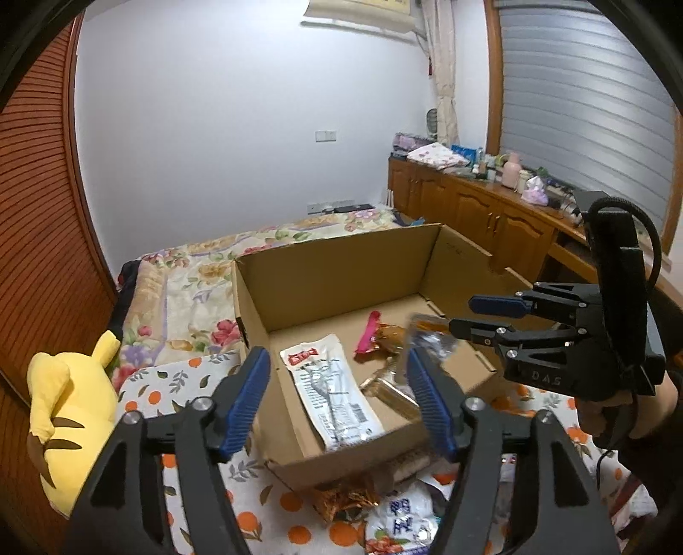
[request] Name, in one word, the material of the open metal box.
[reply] Cardboard
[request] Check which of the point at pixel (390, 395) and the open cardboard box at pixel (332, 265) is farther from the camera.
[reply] The open cardboard box lies farther out.
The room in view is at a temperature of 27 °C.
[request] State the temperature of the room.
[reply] 27 °C
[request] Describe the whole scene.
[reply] An indoor room has a bed with flowered bedding and a patterned cloth, on which an open container of packaged items sits. Gripper jaws reach in from the bottom edge, and a hand holds another gripper device at the right. Behind are a pale wall, wooden furniture with items on top, and a window with its blind down.
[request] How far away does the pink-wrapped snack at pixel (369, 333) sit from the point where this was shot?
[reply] It's 331 mm away.
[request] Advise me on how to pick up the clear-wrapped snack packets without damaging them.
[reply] Grip each packet lightly by the edge of its wrapper so the contents aren't crushed.
